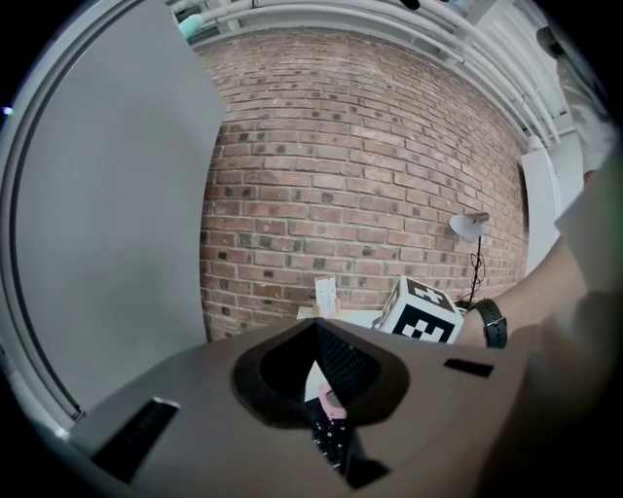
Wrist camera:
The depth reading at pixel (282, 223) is 498 mm.
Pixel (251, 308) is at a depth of 521 mm.
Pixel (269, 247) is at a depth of 504 mm.
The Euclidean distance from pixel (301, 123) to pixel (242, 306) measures 752 mm.
